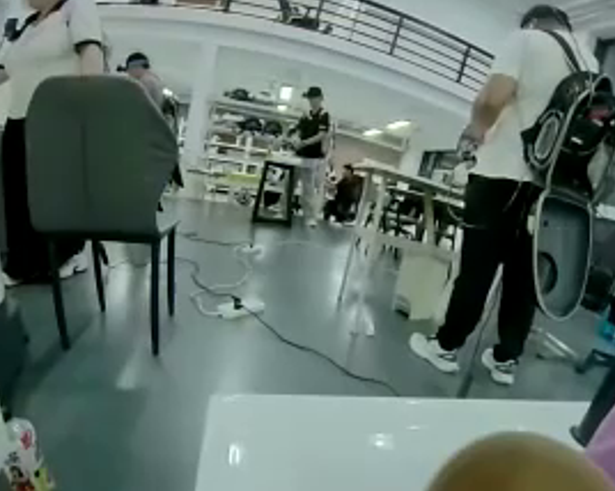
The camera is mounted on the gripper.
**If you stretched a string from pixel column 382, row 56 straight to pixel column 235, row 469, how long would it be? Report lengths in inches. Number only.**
217.0

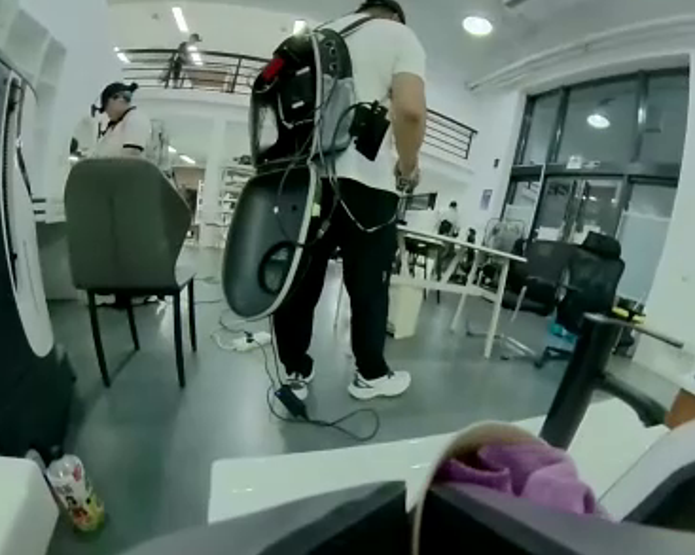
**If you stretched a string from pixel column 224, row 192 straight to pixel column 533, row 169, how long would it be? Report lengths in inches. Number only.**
204.8

